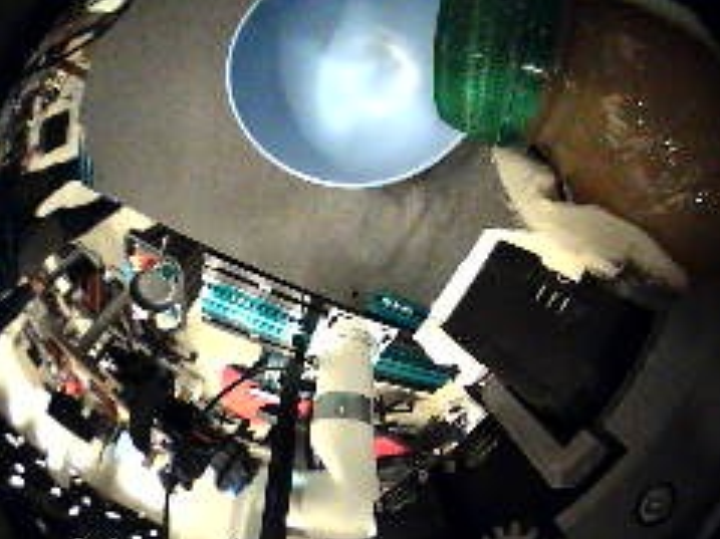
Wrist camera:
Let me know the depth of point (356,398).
31 cm from the camera.
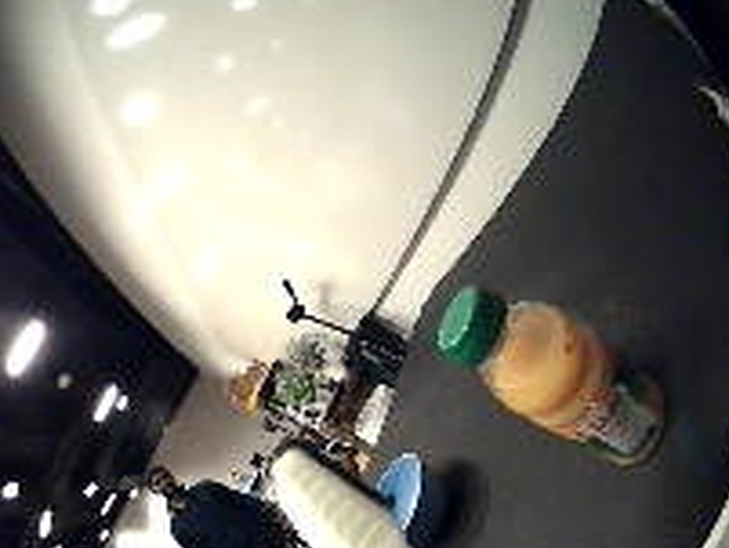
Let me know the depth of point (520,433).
30 cm from the camera.
